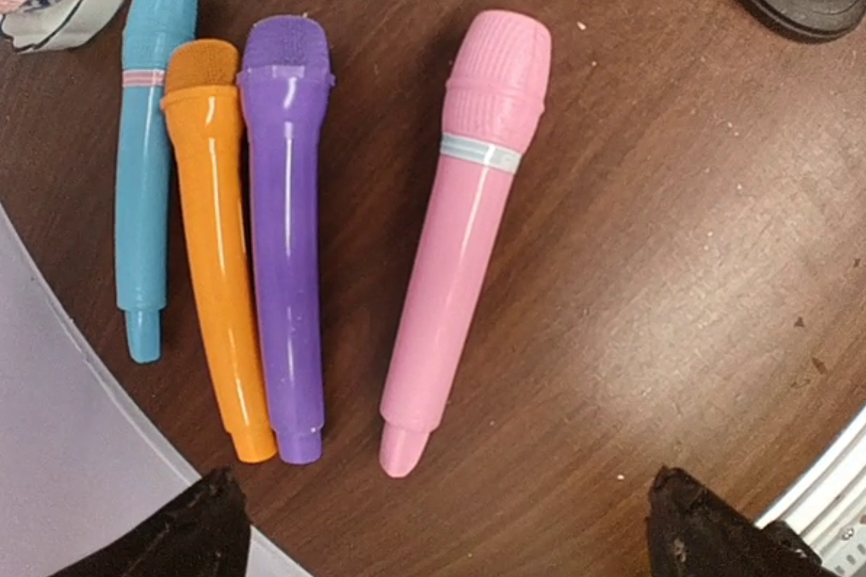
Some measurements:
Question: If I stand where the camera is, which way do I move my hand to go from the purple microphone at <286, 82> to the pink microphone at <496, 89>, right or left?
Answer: Right.

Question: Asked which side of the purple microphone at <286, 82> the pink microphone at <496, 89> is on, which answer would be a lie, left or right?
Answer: Left.

